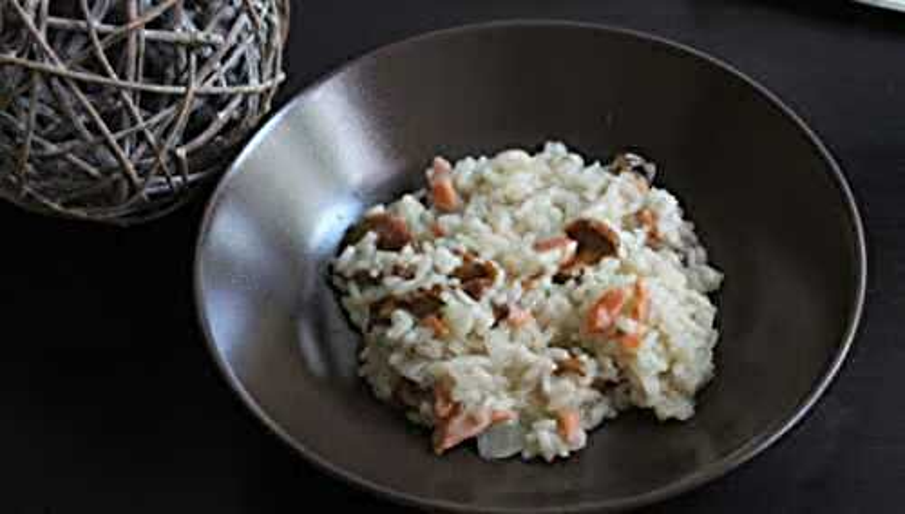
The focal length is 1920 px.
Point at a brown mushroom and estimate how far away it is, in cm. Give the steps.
Pixel: (382, 230)
Edges: (348, 232), (409, 232)
Span in pixels = 409 − 348 = 61 px
Physical span ≈ 2.1 cm
Depth = focal length × physical span / span in pixels = 1920 × 2.1 / 61 = 66.1 cm
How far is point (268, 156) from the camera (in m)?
0.668
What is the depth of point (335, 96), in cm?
69.2
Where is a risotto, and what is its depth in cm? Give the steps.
Pixel: (531, 299)
Edges: (342, 299), (712, 303)
Span in pixels = √((712 − 342)² + (303 − 299)²) = 370 px
Physical span ≈ 12.2 cm
Depth = focal length × physical span / span in pixels = 1920 × 12.2 / 370 = 63.3 cm
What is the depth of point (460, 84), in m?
0.709
